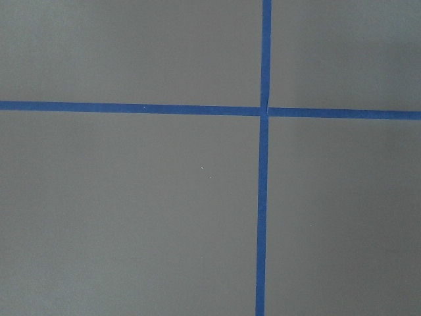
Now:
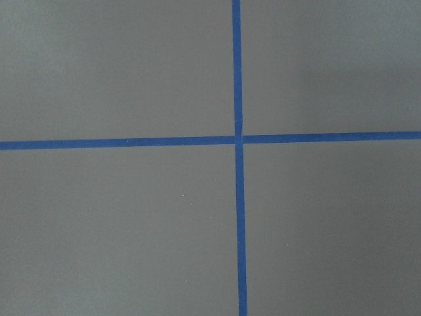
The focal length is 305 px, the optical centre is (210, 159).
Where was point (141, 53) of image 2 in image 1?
[163, 12]
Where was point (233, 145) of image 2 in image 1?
[258, 117]
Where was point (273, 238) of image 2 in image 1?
[295, 218]
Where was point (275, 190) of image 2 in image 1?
[300, 167]
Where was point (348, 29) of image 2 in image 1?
out of view
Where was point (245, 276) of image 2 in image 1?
[263, 256]
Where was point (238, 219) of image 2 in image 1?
[259, 196]
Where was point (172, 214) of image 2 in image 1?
[189, 187]
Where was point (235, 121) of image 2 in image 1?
[262, 91]
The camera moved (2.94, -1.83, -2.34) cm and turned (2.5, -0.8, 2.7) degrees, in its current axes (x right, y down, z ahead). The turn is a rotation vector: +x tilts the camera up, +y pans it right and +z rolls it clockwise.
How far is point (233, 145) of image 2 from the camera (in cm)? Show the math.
Same point in image 1: (258, 117)
Lens distortion: small
Without the rotation = (258, 117) rotated by (-2.5, 0.8, -2.7) degrees = (260, 128)
Shift in x = 260 − 233 = 27 px
Pixels from centre = 260 − 210 = 50 px
Depth = (focal length × move right − pixels from centre × move ahead) ÷ shift = (305 × 2.94 − 50 × (-2.34)) ÷ 27 = (896.7 − (-117)) ÷ 27 = 1013.7 ÷ 27 = 37.5 cm
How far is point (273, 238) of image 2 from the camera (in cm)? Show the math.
Same point in image 1: (295, 218)
Lens distortion: small
Without the rotation = (295, 218) rotated by (-2.5, 0.8, -2.7) degrees = (303, 228)
Shift in x = 303 − 273 = 30 px
Pixels from centre = 303 − 210 = 93 px
Depth = (focal length × move right − pixels from centre × move ahead) ÷ shift = (305 × 2.94 − 93 × (-2.34)) ÷ 30 = (896.7 − (-217.62)) ÷ 30 = 1114.32 ÷ 30 = 37.1 cm
